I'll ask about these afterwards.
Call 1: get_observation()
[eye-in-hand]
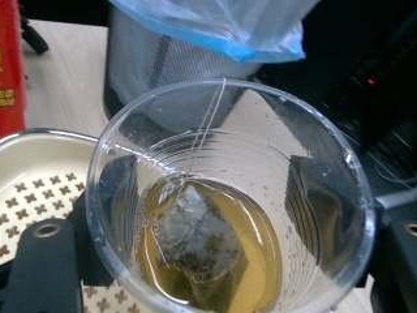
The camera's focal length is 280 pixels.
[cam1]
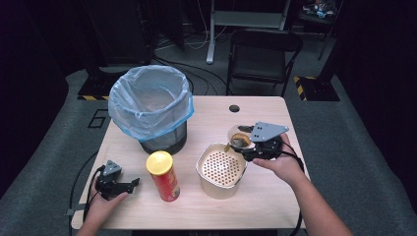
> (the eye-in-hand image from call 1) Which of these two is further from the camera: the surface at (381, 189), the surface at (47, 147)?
surface at (381, 189)
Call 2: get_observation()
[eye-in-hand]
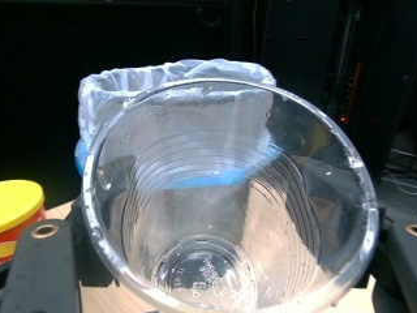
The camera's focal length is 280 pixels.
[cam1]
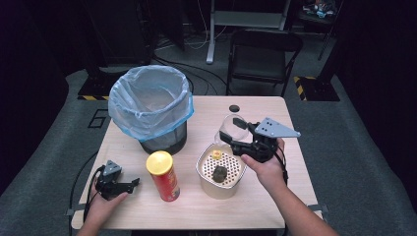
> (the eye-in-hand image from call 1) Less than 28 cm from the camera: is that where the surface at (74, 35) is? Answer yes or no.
no
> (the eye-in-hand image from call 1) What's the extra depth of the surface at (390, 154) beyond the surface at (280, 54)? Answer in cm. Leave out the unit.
181.3
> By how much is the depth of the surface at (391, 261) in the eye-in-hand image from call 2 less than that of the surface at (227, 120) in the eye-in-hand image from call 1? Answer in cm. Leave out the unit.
6.3
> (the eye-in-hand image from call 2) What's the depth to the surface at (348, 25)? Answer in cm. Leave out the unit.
187.1
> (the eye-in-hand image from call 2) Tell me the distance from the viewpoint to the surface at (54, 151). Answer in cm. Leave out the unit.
117.9
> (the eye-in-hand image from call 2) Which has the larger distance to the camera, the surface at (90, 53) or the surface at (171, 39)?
surface at (171, 39)
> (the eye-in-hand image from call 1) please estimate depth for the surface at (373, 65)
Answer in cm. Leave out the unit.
194.9
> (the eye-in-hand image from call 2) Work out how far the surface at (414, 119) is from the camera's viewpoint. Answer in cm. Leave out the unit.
195.1
